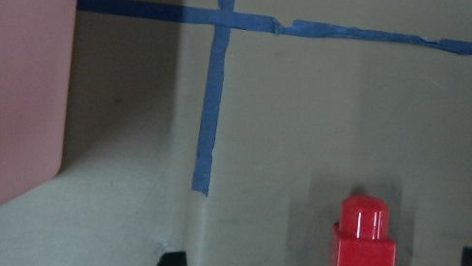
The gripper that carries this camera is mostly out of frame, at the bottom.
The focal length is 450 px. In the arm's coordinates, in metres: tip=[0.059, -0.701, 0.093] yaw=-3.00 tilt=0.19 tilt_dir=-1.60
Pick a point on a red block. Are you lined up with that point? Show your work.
Red block: pixel (362, 257)
Spot straight below the gripper: (303, 208)
Error right in the picture ≈ 0.028 m
Error up in the picture ≈ -0.021 m
Picture right, in the arm's axes = (cos(yaw), sin(yaw)) = (cos(-3.00), sin(-3.00)) = (-0.990, -0.141)
Picture up, in the arm's axes = (-sin(yaw), cos(yaw)) = (0.141, -0.990)
Move = error right × picture right + error up × picture up = 0.028 × (-0.990, -0.141) + (-0.021) × (0.141, -0.990) = (-0.031, 0.017) m
Goal = tip + move = (0.059, -0.701) + (-0.031, 0.017) = (0.028, -0.684) m
Distance to move = √((-0.031)² + 0.017²) = 0.035 m
Lined up (within 0.02 m)? 0.035 ≥ 0.02, so no
